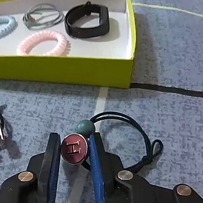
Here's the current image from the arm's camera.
Query: Distance of the blue cloth at column 183, row 125 from the lens, in cm?
Result: approx. 14.5 centimetres
Query: how far away is the green bead at column 84, row 126 from the camera in this shot
(in cm)
Result: approx. 12.8 centimetres
Query: What's the distance to the point at column 197, row 57 from the camera position, in cm?
Result: approx. 19.3 centimetres
